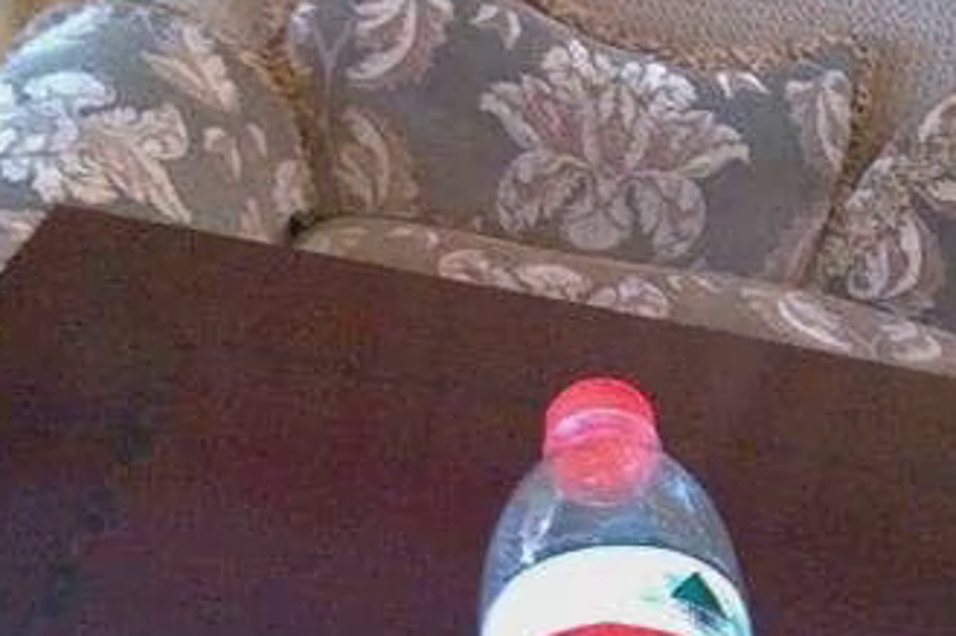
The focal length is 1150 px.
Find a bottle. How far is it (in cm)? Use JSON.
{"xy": [614, 617], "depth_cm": 24.1}
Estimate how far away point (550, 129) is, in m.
1.314
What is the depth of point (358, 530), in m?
0.337
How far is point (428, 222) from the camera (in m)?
1.338
